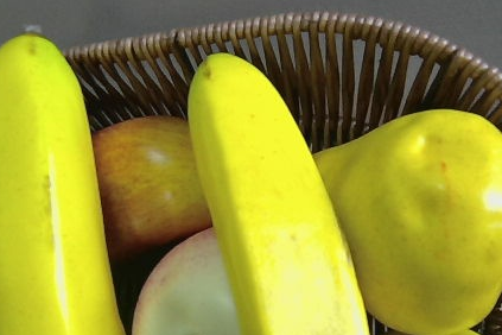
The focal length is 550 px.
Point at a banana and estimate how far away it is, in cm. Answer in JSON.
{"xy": [304, 330], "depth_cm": 15.5}
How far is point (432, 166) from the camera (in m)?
0.163
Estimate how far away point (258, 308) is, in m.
0.156
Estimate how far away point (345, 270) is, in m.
0.165
